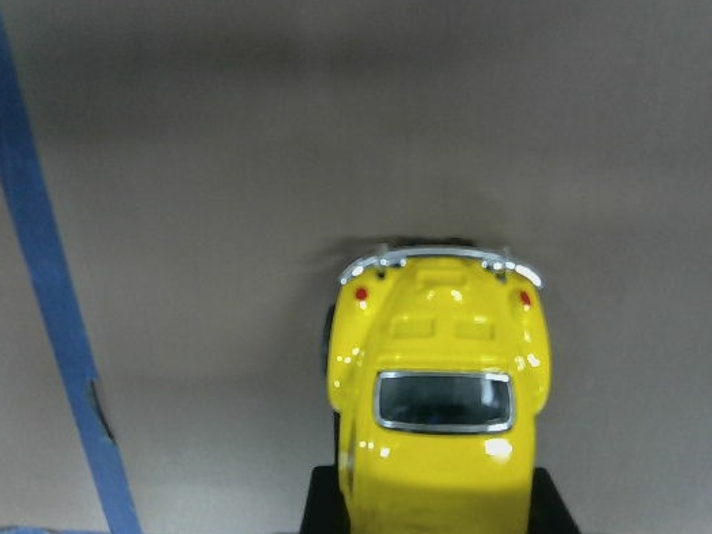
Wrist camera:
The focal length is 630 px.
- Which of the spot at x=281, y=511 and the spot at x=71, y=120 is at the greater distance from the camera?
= spot at x=281, y=511
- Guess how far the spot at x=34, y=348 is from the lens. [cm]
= 16.6
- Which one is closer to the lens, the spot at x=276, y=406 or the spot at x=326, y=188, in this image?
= spot at x=326, y=188
